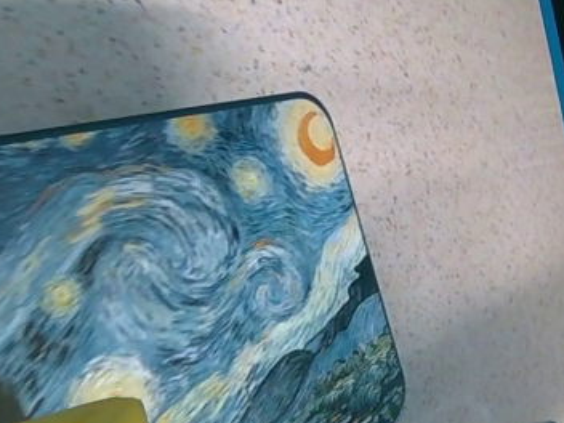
What's the camera depth reading for the surface at (255, 369)? A rough figure will do.

7 inches

please estimate depth for the rectangular blue-and-yellow swirl-painted box near (136, 284)
A rough figure will do.

7 inches

what is distance of the surface at (508, 375) to the camera
A rough figure will do.

18 inches

Please identify which of the surface at (321, 217) and the surface at (218, 13) is nearest the camera.

the surface at (321, 217)

